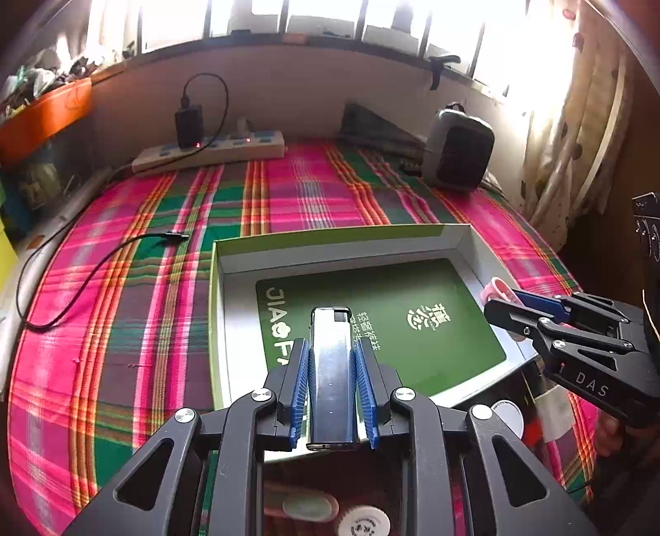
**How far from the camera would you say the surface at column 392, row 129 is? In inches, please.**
16.2 in.

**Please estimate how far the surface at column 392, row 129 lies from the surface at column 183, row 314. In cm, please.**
That's roughly 45.8 cm.

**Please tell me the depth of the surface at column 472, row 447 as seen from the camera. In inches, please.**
The depth is 2.0 in.

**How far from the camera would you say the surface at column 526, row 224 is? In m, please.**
It's 0.366 m away.

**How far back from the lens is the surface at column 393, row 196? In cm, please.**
It's 32.0 cm away.

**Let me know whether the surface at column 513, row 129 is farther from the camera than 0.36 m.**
Yep

